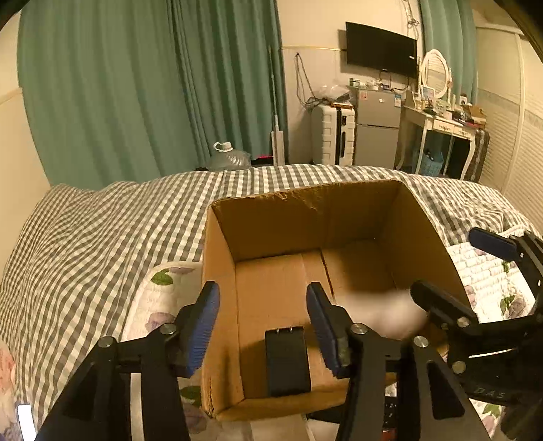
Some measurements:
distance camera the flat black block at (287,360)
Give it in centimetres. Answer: 17.1 centimetres
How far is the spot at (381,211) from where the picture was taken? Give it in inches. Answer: 9.9 inches
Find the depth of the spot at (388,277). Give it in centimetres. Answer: 25.6 centimetres
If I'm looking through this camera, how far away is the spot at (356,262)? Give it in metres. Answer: 0.277 metres
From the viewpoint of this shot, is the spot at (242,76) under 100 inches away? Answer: Yes
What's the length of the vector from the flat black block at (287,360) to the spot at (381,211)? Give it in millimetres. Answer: 203 millimetres
